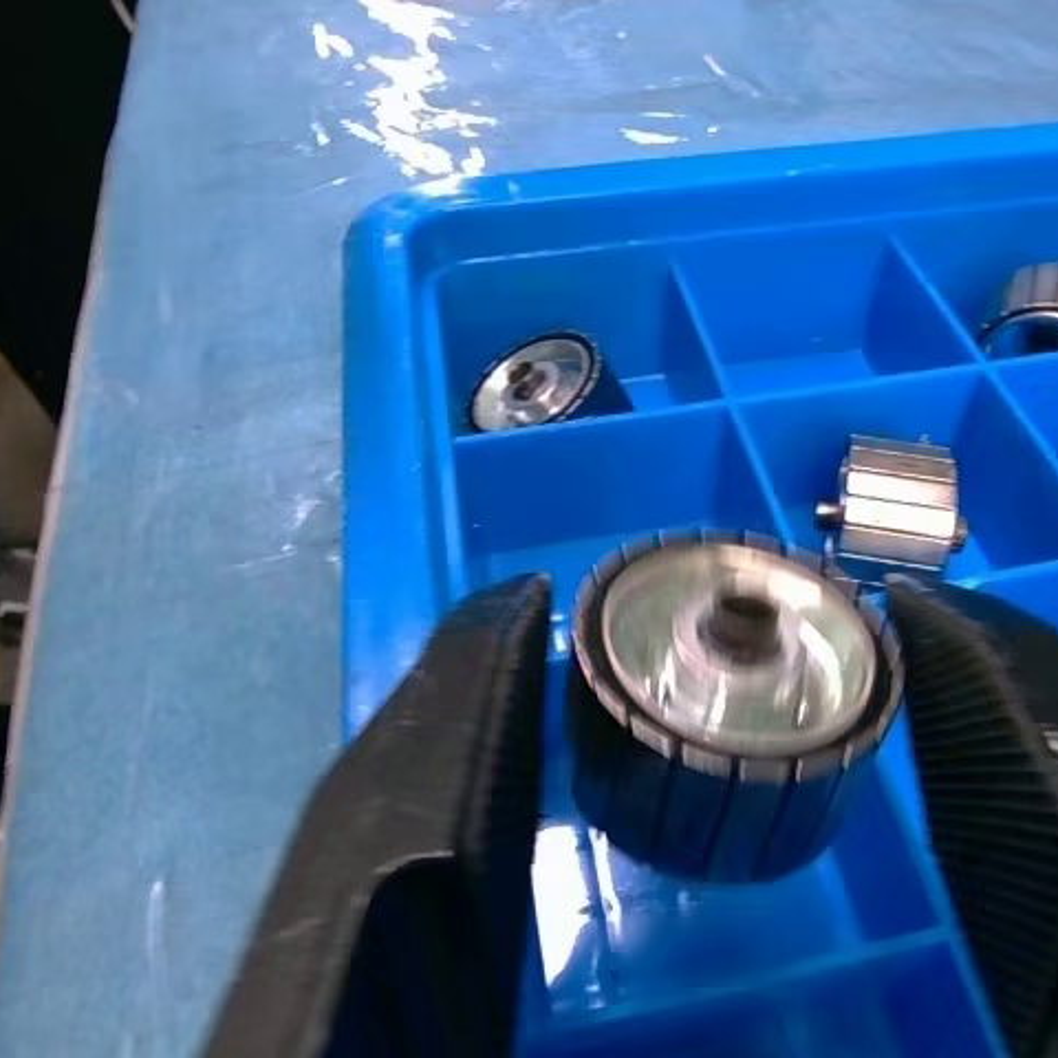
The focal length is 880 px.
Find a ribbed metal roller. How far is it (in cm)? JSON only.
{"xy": [737, 671], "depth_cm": 9.4}
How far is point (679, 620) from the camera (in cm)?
10.0
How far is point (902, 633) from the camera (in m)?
0.099
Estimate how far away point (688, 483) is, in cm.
18.1
